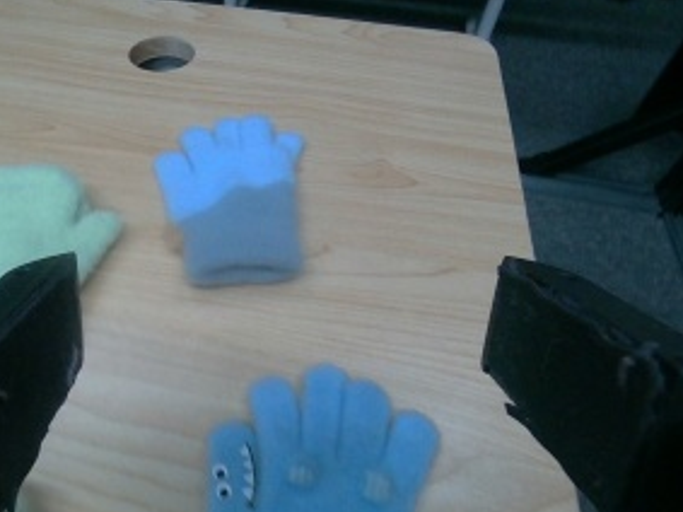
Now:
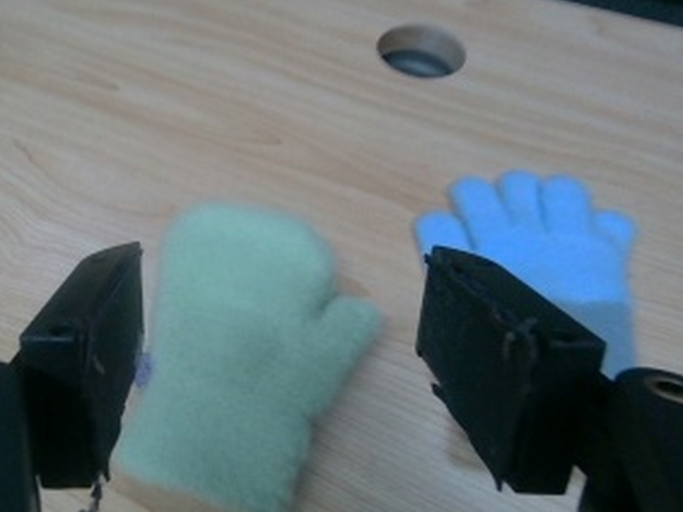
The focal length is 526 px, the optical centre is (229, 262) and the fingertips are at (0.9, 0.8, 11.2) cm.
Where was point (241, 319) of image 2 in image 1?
[13, 234]
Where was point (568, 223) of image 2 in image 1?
[257, 143]
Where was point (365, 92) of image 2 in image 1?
[119, 86]
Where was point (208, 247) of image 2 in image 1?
out of view
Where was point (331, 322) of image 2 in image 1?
[84, 227]
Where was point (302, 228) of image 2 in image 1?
[58, 170]
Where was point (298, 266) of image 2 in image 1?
[54, 193]
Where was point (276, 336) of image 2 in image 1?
[40, 240]
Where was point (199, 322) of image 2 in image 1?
out of view
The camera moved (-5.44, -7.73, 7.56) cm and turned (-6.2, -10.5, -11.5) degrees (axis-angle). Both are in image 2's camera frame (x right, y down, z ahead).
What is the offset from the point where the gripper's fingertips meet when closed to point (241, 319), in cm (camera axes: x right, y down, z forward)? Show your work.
Match in image 1: (13, 234)
Lens distortion: small
Without the rotation = (13, 234) rotated by (6.2, 10.5, 11.5) degrees = (131, 148)
Disparity in y = 148 - 319 = -171 px
Pixels from centre = 148 - 262 = -114 px
Depth = (focal length * move down - pixels from centre * move ahead) / disparity = (526 * (-7.73) - (-114) * 7.56) / (-171) = (-4065.98 - (-861.84)) / (-171) = -3204.14 / (-171) = 18.7 cm
Right of the camera = (x - centre x) * depth / focal length = (241 - 229) * 18.7 / 526 = 0.4 cm
Down from the camera = (y - centre y) * depth / focal length = (319 - 262) * 18.7 / 526 = 2.0 cm
From the fingertips = (right, down, depth) - fingertips = (0.4, 2.0, 18.7) - (0.9, 0.8, 11.2) = (-0.5, 1.2, 7.5) cm
Is that point where the fingertips would close? no
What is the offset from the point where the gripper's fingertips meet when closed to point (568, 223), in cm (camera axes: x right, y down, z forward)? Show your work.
Match in image 1: (257, 143)
Lens distortion: small
Without the rotation = (257, 143) rotated by (6.2, 10.5, 11.5) degrees = (389, 95)
Disparity in x = 389 - 568 = -179 px
Pixels from centre = 389 - 229 = 160 px
Depth = (focal length * move right - pixels from centre * move ahead) / disparity = (526 * (-5.44) - 160 * 7.56) / (-179) = (-2861.44 - 1209.6) / (-179) = -4071.04 / (-179) = 22.7 cm
Right of the camera ≈ 14.8 cm
Down from the camera ≈ -1.7 cm
From the fingertips = (right, down, depth) - fingertips = (14.8, -1.7, 22.7) - (0.9, 0.8, 11.2) = (13.9, -2.5, 11.5) cm
Is that point where the fingertips would close? no
